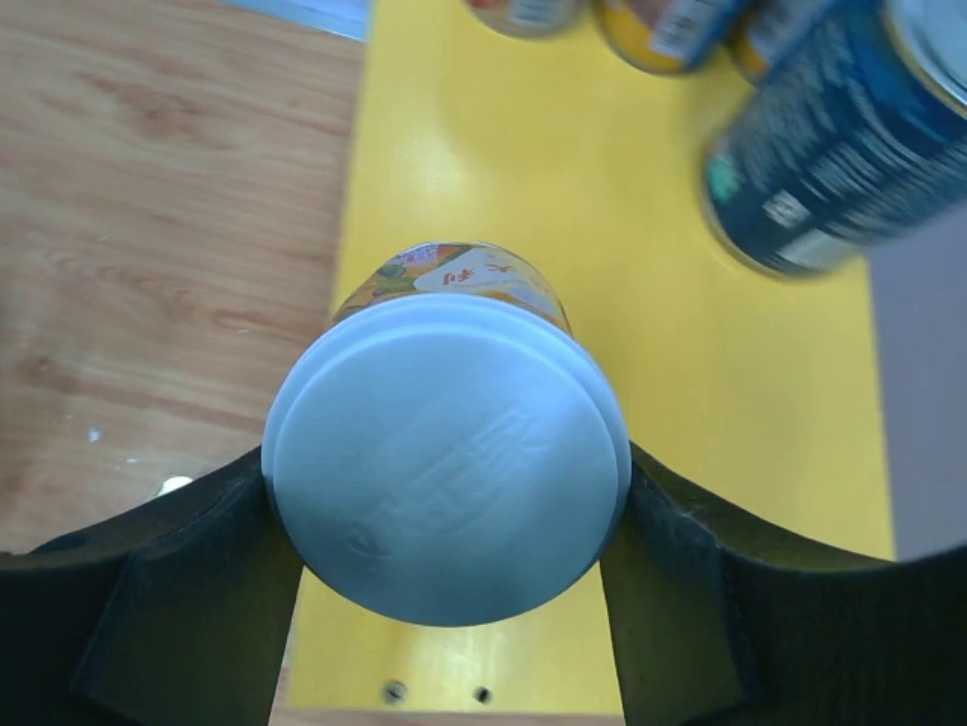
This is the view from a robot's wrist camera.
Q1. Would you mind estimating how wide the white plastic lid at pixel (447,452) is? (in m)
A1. 0.063m

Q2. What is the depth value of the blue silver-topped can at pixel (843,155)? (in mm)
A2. 188mm

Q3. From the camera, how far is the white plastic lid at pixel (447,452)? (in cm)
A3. 10.0cm

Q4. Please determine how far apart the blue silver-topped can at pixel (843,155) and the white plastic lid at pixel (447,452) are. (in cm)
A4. 17.2cm

